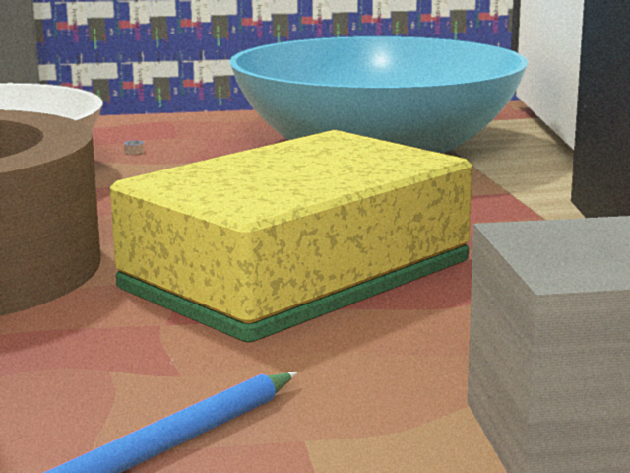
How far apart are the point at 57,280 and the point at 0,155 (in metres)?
0.078

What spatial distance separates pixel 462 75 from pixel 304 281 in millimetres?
286

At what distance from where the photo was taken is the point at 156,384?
33.0cm

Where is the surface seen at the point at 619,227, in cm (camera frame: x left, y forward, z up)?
(-7.9, 29.7, 0.2)

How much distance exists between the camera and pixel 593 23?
45.8 centimetres

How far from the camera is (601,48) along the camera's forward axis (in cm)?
44.7

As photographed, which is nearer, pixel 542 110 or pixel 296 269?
pixel 296 269

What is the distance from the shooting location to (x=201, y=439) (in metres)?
0.298

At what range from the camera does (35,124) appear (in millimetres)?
433

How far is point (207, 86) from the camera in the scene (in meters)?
3.500

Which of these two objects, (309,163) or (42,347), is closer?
(42,347)

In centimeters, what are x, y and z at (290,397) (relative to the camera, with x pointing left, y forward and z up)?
(0.7, 32.1, -4.5)

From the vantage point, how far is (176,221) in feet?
1.206

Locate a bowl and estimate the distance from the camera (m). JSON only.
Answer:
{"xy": [381, 106], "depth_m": 0.512}

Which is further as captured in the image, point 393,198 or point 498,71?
point 498,71

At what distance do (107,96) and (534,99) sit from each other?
296.4 cm

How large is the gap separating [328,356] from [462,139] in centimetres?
23.0

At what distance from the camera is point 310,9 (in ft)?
11.358

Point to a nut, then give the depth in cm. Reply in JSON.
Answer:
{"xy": [134, 147], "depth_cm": 58.1}
